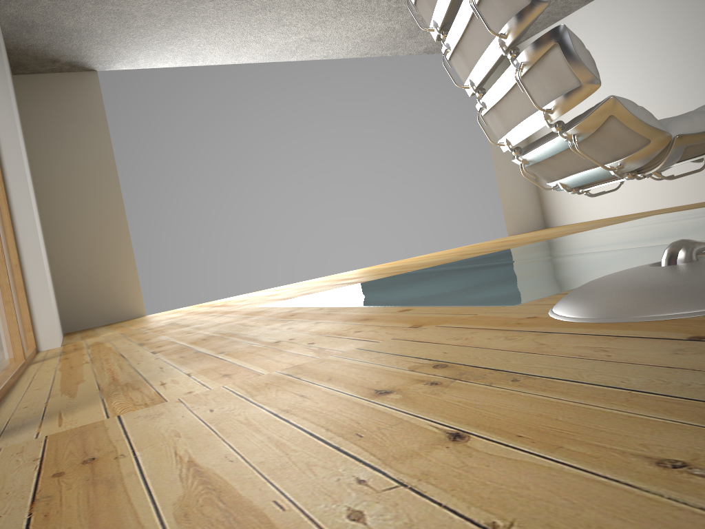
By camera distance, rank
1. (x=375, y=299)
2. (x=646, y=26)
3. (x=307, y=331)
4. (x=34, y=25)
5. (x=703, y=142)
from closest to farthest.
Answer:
(x=703, y=142)
(x=307, y=331)
(x=375, y=299)
(x=34, y=25)
(x=646, y=26)

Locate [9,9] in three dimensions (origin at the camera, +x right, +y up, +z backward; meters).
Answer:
(-2.51, 1.73, -4.47)

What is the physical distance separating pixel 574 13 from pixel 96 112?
5.44m

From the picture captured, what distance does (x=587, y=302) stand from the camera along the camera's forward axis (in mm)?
1216

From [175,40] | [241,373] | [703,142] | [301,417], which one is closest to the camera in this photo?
[301,417]

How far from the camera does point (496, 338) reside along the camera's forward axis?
1.19 metres

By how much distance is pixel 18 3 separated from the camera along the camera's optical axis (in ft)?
14.5

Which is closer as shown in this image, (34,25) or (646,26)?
(34,25)

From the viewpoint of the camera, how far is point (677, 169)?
250 inches

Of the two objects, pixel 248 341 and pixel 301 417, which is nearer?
pixel 301 417

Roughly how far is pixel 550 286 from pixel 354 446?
4.13 ft

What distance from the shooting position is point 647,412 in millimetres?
629

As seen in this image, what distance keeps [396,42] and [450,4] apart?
5970mm

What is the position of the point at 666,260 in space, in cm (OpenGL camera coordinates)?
(65, -3, -127)

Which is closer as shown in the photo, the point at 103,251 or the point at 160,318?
the point at 160,318

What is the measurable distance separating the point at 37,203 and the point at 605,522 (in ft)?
19.2

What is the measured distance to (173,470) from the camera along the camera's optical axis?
757 mm

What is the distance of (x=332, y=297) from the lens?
3272 millimetres

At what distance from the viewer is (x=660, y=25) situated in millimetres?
6237

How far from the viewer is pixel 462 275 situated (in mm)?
2925

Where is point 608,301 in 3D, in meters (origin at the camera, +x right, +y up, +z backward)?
(0.49, -0.11, -1.17)

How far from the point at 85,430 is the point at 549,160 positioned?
42.3 inches

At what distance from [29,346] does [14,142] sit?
4.14ft
